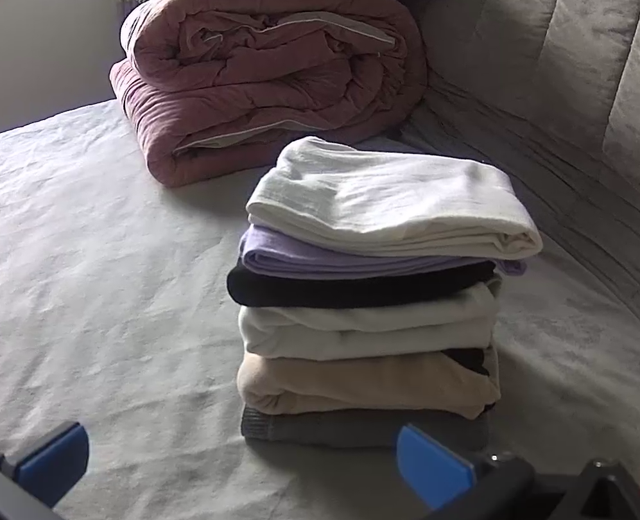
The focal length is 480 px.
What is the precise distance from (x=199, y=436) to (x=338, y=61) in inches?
24.91

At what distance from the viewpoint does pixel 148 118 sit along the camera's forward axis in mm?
713

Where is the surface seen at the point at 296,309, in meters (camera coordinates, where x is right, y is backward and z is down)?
(-0.014, -0.298, 0.031)

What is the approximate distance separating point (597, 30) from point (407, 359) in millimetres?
502

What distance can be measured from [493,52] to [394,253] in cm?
54.2

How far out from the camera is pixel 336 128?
77.8cm

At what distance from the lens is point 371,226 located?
10.70 inches

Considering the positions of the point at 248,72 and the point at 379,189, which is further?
the point at 248,72

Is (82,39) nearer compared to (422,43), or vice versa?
(422,43)

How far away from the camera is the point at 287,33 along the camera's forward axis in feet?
2.276

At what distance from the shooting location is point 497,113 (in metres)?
0.681

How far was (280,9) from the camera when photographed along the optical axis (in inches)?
27.15

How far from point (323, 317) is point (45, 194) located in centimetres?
65.1

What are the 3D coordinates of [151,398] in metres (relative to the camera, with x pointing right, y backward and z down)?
(-0.142, -0.380, 0.118)

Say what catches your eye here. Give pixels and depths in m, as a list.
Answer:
- quilted grey headboard [602, 22]: 0.478 m
- rolled pink duvet [268, 73]: 0.713 m
- grey bedsheet [5, 272]: 0.541 m

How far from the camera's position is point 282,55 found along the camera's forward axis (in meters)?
0.704

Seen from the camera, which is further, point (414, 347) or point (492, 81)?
point (492, 81)

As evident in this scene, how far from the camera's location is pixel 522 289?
487 mm
